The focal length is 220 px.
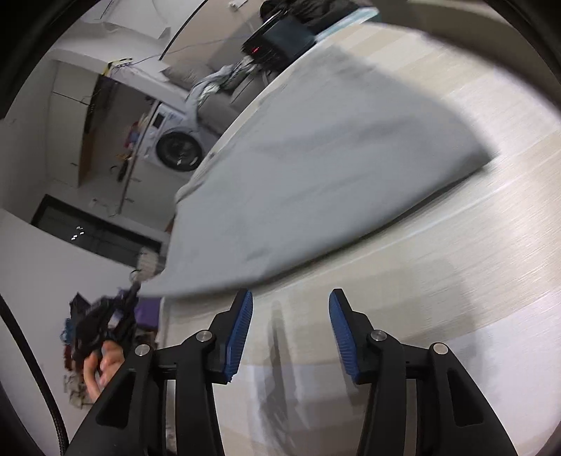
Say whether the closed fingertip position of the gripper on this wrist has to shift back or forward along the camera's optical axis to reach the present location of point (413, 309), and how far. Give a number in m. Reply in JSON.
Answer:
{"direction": "back", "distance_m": 0.037}

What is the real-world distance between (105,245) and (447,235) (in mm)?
3476

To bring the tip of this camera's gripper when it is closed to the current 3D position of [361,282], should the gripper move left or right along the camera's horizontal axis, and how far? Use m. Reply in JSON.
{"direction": "right", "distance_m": 0.041}

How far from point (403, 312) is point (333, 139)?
0.482 ft

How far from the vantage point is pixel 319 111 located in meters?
0.200

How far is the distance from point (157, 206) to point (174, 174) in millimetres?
704

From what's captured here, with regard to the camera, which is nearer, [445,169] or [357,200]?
[445,169]

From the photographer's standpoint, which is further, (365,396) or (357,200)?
(357,200)

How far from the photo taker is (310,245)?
15.2cm

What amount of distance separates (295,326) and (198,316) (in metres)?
0.185

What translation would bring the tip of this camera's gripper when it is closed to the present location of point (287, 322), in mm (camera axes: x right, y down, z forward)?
(-2, 24, 24)

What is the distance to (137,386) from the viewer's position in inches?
1.82

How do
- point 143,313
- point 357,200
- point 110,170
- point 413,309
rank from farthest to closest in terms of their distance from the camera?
point 110,170 > point 143,313 > point 357,200 > point 413,309

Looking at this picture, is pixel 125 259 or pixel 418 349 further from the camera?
pixel 125 259

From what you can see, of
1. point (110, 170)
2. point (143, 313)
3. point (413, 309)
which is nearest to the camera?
point (413, 309)

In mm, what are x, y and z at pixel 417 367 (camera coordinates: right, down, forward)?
(49, 48, 62)

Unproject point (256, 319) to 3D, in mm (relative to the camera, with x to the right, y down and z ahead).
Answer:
(-29, 68, 179)

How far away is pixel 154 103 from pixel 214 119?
0.745 m

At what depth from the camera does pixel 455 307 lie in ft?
0.250

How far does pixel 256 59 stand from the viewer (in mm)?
673

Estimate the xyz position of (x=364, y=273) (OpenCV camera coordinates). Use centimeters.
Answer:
(4.4, 1.9, 12.1)

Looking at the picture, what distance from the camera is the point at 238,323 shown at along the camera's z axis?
92 millimetres

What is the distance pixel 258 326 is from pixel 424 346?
0.438 ft

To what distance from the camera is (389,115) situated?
0.133m

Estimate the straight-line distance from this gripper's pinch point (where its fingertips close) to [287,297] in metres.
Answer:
0.033

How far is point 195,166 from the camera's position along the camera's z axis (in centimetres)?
198.9

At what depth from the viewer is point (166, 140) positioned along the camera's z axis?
5.553 ft
